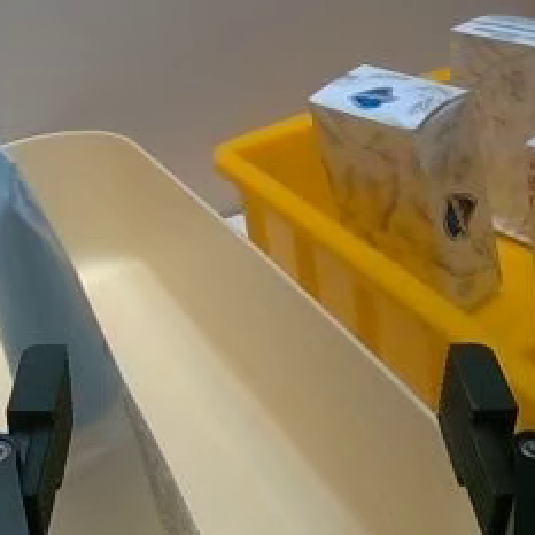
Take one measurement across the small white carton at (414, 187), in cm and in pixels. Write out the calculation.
True span ≈ 6.5 cm
Edge pixels: (338, 208), (482, 170)
Apparent span = √((482 − 338)² + (208 − 170)²) = 149 px
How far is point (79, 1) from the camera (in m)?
0.45
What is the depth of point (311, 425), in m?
0.31
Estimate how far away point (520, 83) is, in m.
0.40
